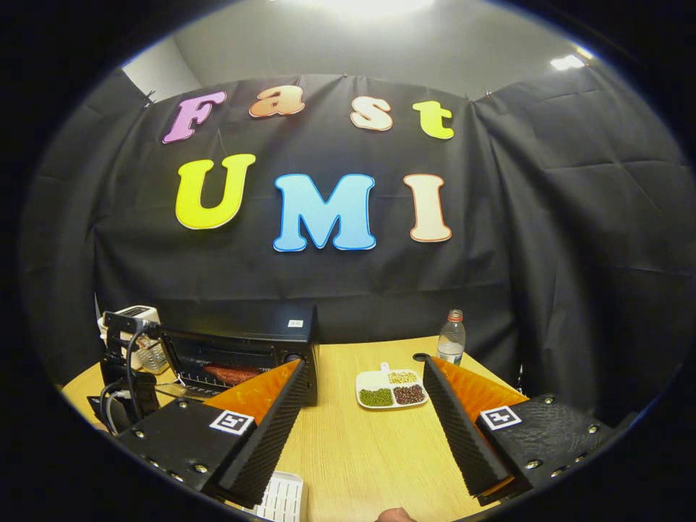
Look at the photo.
- Report the depth value at the surface at [382, 199]. Answer in mm.
- 730 mm
- From where this photo was taken, how far away is the surface at [334, 407], in mm?
- 372 mm
- What's the camera depth reading for the surface at [217, 301], in mm?
- 667 mm
- Please verify whether the lens is less than 300 mm from the surface at [361, 361]. (yes/no)
- no
- What is the depth value of the surface at [196, 228], in mm?
- 658 mm
- Could you check if the surface at [240, 273] is closer to the camera than 1000 mm? (yes/no)
- yes
- Distance, the surface at [240, 273] to the surface at [382, 199], in mm?
- 527 mm
